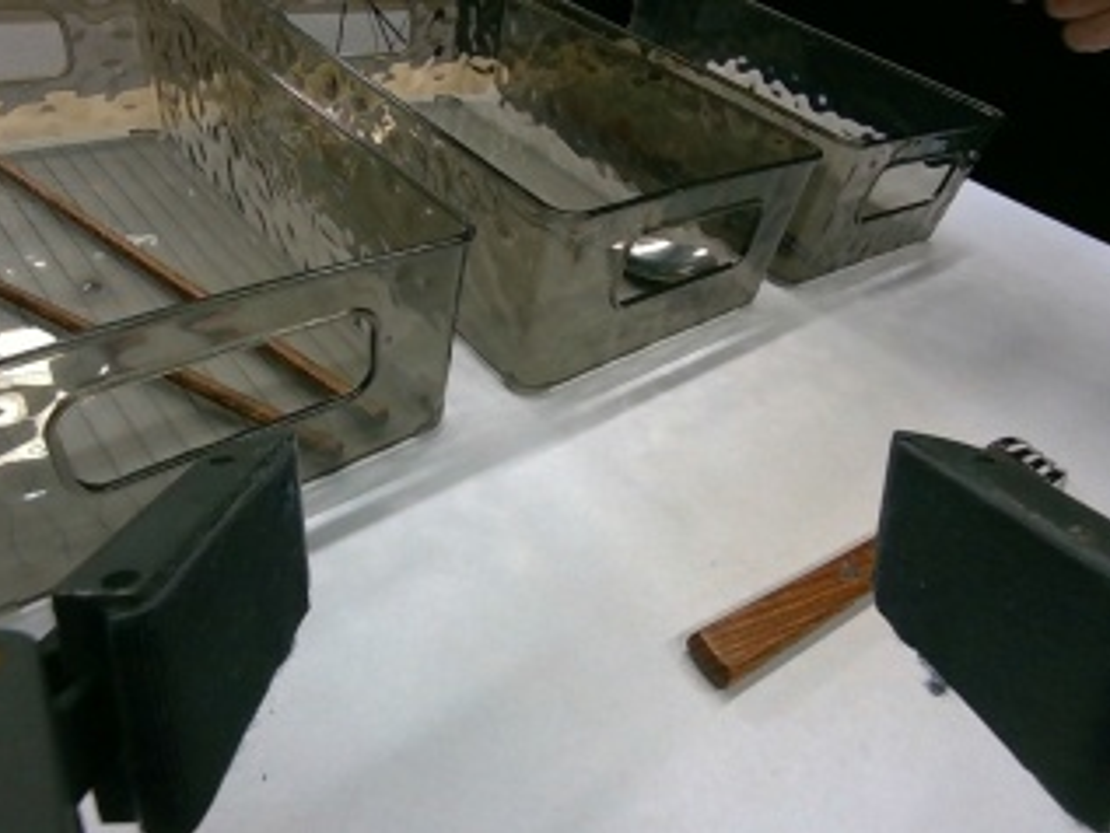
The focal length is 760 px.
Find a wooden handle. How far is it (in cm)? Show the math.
Position in the image: (772, 621)
Opposite edges: (775, 588), (804, 636)
Apparent size = sqrt((804 - 775)^2 + (636 - 588)^2) = 56 px
Actual size: about 1.5 cm
Depth = focal length * actual size / apparent size = 760 * 1.5 / 56 = 20.4 cm
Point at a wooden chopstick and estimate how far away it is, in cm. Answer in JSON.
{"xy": [19, 299], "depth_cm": 26.9}
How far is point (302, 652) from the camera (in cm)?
19.4
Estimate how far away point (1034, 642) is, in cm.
7.4
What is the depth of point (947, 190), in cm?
42.1
